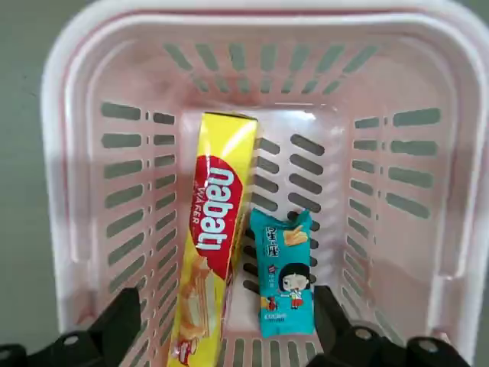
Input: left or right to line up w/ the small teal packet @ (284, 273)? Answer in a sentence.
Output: With respect to the fingers, the small teal packet @ (284, 273) is located on the right.
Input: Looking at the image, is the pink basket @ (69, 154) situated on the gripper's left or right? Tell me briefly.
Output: The pink basket @ (69, 154) is positioned to the gripper's left.
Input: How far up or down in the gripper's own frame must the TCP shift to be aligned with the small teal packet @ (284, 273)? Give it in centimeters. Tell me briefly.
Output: It's 3.4 cm down in the gripper's frame.
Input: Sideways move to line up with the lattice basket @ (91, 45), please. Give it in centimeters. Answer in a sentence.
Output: Seen from the wrist camera, the lattice basket @ (91, 45) is offset from the fingertips by 5.7 cm left.
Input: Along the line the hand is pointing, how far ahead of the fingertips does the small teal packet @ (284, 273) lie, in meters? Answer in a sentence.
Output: The forward offset of the small teal packet @ (284, 273) from the gripper's fingertips along the approach axis is 0.099 m.
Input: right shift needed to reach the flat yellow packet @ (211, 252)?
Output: No
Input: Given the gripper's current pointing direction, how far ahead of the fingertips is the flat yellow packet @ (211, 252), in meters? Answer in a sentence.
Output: The approach-axis offset between the TCP and the flat yellow packet @ (211, 252) is 0.040 m.
